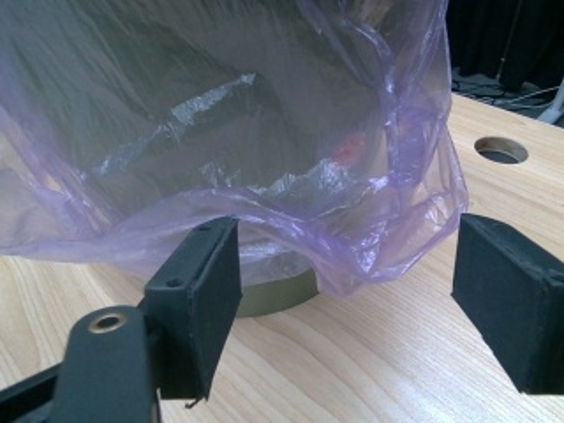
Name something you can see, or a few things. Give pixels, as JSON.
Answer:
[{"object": "purple bag", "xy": [207, 133]}]

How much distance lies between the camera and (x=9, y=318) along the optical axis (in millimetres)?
252

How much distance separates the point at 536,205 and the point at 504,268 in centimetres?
27.1

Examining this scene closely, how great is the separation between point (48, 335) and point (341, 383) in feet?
0.576

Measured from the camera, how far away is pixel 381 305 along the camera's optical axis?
23.6 cm

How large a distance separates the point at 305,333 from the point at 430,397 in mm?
75

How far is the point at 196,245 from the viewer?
0.284 ft

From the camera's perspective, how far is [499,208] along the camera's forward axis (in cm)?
29.3

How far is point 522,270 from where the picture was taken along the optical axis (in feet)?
0.229

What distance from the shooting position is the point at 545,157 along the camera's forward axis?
1.122 feet

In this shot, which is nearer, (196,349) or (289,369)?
(196,349)

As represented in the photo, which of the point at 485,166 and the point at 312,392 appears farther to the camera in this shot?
the point at 485,166

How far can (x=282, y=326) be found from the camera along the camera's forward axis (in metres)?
0.231

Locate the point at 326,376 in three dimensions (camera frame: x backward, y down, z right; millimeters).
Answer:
(-206, 89, 25)

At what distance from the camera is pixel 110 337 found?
63 mm

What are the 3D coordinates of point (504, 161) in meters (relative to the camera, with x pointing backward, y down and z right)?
(-0.358, -0.049, 0.219)

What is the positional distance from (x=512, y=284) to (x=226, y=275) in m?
0.061

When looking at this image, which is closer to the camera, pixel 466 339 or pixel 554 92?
pixel 466 339
